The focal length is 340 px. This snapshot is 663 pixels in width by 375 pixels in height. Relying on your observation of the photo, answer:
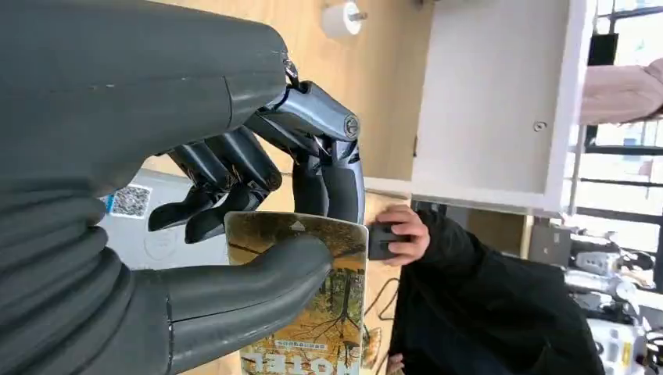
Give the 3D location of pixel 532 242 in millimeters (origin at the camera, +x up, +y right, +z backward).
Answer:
(-385, 1414, -2398)

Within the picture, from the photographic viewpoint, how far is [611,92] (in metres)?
1.432

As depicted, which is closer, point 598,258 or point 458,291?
point 458,291

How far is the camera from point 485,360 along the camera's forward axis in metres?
0.736

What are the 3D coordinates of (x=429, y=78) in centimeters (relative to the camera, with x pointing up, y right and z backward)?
(20.5, 17.1, -61.7)

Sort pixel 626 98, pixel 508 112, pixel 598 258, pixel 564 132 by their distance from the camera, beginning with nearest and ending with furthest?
pixel 564 132, pixel 508 112, pixel 626 98, pixel 598 258

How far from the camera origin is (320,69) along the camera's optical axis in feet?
1.299

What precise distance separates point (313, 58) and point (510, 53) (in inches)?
13.75

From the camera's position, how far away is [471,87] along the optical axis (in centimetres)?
57.0

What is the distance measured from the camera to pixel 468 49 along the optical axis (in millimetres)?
577

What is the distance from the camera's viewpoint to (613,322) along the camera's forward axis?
153.2 centimetres

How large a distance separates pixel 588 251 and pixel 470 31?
3.736m

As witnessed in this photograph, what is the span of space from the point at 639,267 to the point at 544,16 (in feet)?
12.420

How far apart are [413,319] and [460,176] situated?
45.8 cm

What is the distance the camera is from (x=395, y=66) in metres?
0.535

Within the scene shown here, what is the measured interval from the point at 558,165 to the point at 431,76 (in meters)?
0.330

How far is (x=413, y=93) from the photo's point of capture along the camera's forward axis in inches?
23.29

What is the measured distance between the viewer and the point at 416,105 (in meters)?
0.608

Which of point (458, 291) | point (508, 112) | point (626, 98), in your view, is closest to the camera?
point (508, 112)

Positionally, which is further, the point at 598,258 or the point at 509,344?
the point at 598,258

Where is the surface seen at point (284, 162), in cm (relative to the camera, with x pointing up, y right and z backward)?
(2.8, -5.6, -36.1)

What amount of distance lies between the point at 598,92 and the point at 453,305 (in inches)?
51.65

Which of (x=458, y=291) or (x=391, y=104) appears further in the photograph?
(x=458, y=291)
